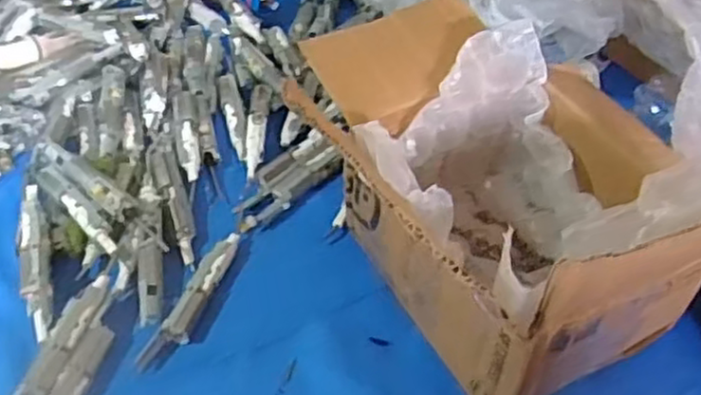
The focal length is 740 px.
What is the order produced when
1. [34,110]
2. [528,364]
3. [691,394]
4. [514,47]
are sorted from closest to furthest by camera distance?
[528,364], [691,394], [514,47], [34,110]

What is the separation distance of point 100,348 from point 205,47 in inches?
13.34

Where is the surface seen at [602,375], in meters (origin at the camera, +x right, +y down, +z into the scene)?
(0.165, 0.116, 0.481)

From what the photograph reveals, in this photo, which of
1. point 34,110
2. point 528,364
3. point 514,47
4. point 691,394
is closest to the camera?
point 528,364

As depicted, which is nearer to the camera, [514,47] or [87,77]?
[514,47]

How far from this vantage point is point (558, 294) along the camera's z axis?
0.361 metres

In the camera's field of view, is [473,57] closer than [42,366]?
No

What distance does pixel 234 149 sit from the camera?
631 mm

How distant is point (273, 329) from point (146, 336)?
3.43 inches

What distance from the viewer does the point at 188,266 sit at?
548 millimetres

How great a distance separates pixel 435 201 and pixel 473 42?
0.435 ft

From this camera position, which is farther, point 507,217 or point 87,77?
point 87,77

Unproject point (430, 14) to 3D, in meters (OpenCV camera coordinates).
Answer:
(0.060, -0.138, 0.556)

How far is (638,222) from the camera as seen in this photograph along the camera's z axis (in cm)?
39.7

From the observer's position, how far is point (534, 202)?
0.556 metres

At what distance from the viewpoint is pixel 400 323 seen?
504 millimetres

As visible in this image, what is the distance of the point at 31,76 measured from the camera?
0.641 meters

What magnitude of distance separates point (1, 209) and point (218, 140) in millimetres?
184

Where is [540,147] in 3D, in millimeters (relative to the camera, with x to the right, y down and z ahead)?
(138, -36, 535)

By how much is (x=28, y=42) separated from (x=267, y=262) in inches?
12.62

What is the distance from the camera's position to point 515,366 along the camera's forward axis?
1.364ft

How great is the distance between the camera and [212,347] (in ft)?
1.647

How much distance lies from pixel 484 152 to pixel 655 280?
0.582 ft
